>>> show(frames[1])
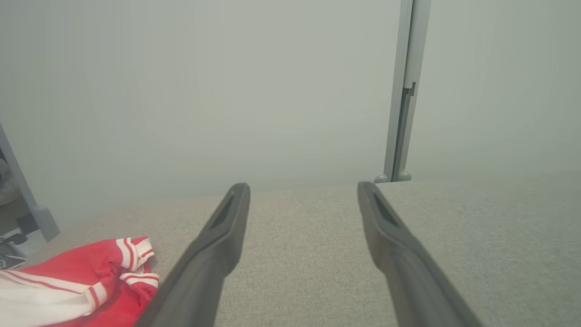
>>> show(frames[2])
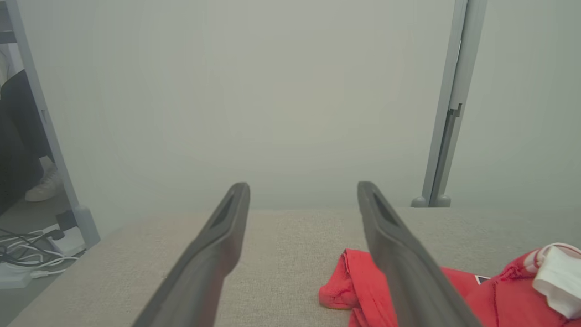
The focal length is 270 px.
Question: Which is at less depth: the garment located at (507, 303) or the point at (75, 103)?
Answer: The garment located at (507, 303) is closer to the camera.

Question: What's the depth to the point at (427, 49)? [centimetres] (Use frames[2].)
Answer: Somewhere near 61.9 centimetres.

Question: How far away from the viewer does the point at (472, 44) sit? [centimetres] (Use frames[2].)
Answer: Looks like 61.5 centimetres.

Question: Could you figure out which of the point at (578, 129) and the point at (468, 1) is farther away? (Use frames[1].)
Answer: The point at (578, 129) is the farther one.

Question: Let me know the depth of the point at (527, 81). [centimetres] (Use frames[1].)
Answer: The point at (527, 81) sits about 70.2 centimetres away.

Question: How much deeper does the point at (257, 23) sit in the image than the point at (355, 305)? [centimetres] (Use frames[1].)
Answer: The gap is 37.3 centimetres.

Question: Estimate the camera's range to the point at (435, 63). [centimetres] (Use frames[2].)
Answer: It's about 62.9 centimetres away.

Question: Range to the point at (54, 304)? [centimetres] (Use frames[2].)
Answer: Estimated at 30.0 centimetres.

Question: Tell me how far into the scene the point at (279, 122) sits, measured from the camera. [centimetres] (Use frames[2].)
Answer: 68.2 centimetres from the camera.

